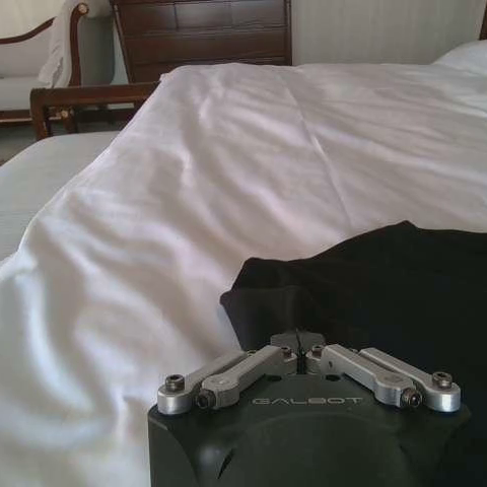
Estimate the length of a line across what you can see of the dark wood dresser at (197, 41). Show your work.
True span ~ 113.8 cm
Opposite edges: (121, 41), (290, 41)
Apparent span = 290 - 121 = 169 px
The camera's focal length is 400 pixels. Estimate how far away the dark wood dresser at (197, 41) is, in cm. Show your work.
Depth = focal length * true span / apparent span = 400 * 113.8 / 169 = 269.3 cm
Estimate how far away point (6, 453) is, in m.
0.220
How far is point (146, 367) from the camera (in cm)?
26.7
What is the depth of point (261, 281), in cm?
32.7
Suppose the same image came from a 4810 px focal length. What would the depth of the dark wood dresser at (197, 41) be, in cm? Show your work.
Depth = focal length * true span / apparent span = 4810 * 113.8 / 169 = 3238.9 cm
